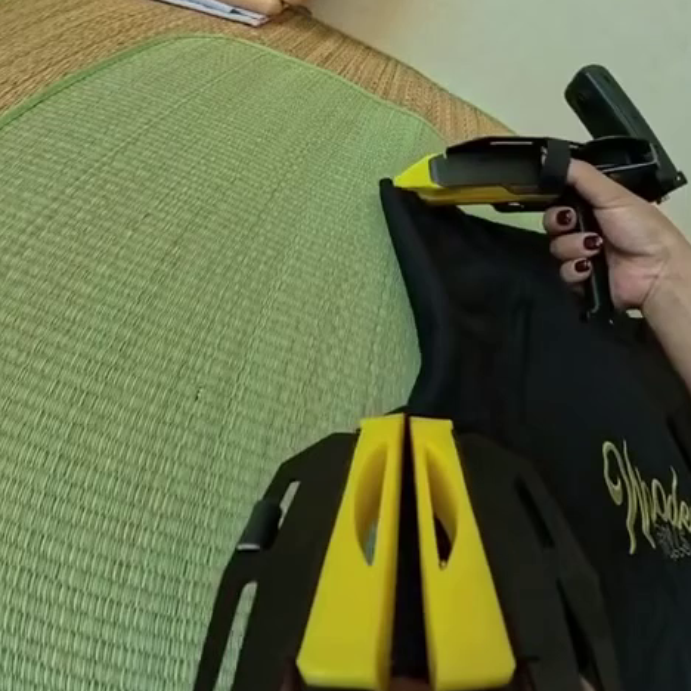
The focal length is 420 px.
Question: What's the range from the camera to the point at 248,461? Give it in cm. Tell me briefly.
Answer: Depth: 17.6cm.

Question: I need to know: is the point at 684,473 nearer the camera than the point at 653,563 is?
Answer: No

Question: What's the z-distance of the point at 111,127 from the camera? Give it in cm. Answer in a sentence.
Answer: The camera is 26.1cm from the point at 111,127.

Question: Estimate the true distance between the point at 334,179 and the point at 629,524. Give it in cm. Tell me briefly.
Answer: Straight line: 36.8cm.

